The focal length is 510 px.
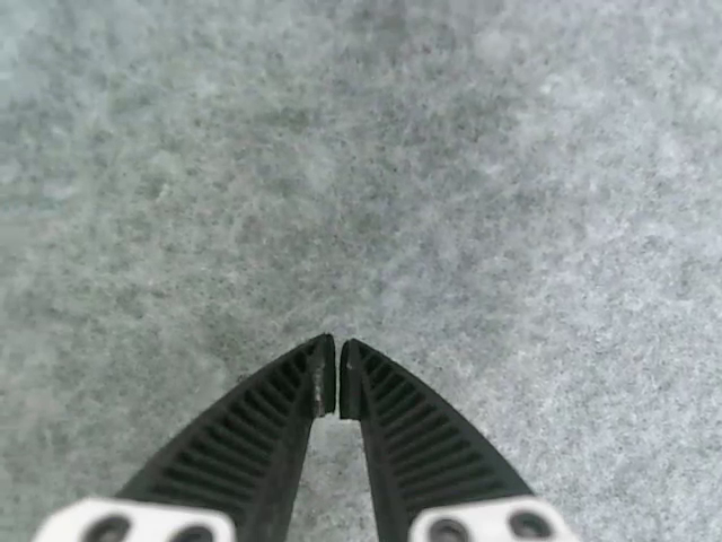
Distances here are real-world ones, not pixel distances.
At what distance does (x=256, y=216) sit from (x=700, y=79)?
0.124 meters

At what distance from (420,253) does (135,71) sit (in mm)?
81

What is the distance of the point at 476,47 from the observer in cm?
12.9

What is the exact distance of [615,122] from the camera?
0.446ft

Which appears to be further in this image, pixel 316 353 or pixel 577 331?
pixel 577 331

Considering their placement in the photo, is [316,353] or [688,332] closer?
[316,353]

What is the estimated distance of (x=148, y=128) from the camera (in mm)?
121

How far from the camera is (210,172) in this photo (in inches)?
4.87

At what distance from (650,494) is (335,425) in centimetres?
9.5

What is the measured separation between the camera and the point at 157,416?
127 mm

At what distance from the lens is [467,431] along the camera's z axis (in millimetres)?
93

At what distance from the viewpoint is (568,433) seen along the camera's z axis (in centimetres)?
14.3

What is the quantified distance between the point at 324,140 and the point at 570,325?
83 mm

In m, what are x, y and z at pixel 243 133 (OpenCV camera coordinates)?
(-0.027, -0.032, 0.124)

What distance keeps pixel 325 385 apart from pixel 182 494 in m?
0.039

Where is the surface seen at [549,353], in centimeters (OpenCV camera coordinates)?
(5.3, 2.4, 14.0)

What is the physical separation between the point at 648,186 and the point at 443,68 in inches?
2.53

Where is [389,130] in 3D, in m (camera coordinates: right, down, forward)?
(0.009, -0.034, 0.129)

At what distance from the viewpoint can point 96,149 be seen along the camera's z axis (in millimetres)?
120

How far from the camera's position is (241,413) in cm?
9.8
